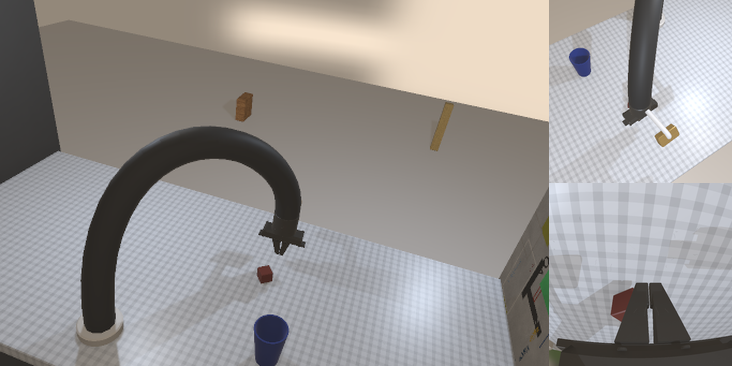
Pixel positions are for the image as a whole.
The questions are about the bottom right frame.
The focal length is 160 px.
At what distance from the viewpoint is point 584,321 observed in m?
0.251

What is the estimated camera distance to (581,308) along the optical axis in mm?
216

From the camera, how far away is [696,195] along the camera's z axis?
0.100 metres

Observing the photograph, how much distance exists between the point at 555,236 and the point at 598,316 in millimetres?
146

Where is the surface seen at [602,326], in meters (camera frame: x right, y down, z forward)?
(-0.066, 0.092, 0.260)

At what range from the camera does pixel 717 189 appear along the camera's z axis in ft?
0.311

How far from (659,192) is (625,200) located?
0.025 metres

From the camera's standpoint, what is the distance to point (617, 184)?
0.315ft

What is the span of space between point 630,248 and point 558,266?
0.274ft

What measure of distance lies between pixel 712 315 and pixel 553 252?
0.789 ft

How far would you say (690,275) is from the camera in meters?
0.162

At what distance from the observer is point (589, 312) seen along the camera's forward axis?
224 mm

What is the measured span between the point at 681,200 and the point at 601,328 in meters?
0.247

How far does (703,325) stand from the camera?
0.839 feet

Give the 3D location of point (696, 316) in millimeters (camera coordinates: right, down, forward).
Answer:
(89, 67, 230)

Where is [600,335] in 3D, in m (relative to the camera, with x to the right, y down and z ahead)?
(-0.080, 0.125, 0.295)

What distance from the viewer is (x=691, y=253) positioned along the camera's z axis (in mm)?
140
